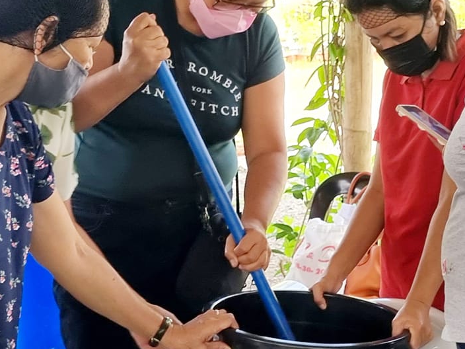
1. Set the gripper width for the blue stirring rod seen at (x=218, y=193): how wide is it? (in m)
0.03
2. I want to know how far the blue stirring rod seen at (x=218, y=193) is from the camera. (in m)
2.56
3. please estimate depth for the blue plastic container seen at (x=39, y=335)
(in m)
2.80
